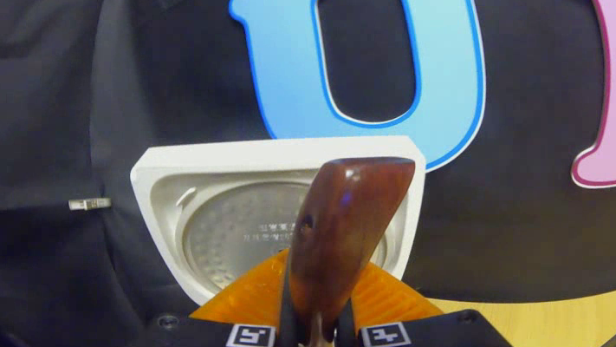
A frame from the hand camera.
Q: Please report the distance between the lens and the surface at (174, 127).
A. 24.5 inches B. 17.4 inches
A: B
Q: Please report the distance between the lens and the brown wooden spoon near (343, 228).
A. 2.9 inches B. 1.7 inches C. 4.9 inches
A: A
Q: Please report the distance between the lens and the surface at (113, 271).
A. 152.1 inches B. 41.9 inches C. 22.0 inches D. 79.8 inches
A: C
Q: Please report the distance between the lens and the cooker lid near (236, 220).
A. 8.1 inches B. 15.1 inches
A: A
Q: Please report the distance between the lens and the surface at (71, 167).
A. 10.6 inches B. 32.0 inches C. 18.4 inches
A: C
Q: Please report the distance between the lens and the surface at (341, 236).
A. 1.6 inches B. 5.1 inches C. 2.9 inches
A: C
